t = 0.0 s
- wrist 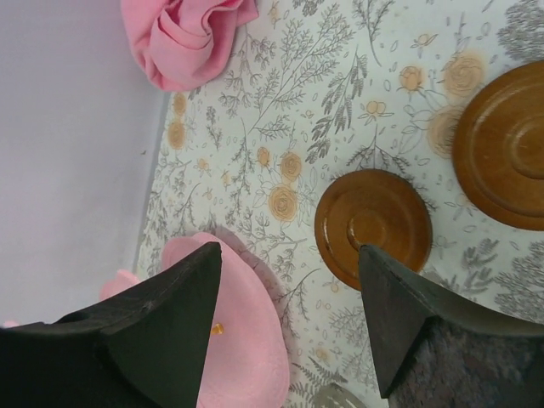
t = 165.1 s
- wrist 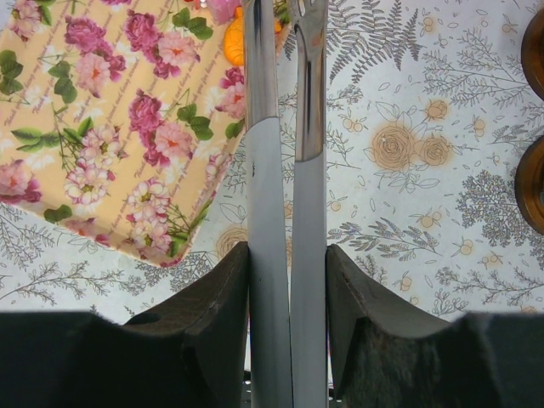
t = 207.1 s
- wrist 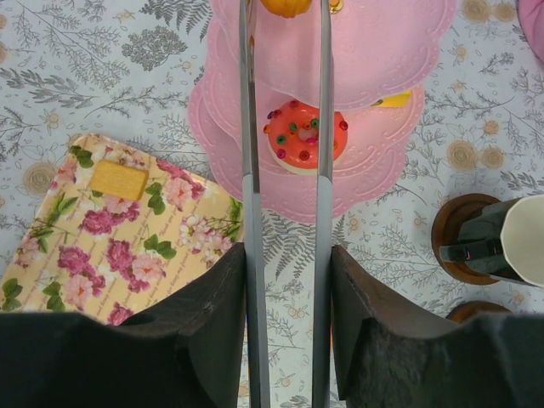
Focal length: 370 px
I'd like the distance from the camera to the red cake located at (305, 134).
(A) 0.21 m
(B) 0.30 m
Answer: B
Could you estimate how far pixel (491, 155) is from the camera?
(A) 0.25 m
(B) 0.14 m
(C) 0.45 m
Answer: C
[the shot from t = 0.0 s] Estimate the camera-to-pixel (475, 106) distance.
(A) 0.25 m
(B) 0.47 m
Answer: A
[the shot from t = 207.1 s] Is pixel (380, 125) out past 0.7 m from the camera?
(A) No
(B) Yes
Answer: A
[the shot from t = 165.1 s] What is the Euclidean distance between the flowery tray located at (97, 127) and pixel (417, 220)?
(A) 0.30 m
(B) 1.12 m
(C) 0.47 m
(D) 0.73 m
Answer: A
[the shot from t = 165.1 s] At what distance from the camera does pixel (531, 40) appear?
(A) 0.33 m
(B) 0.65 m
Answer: A
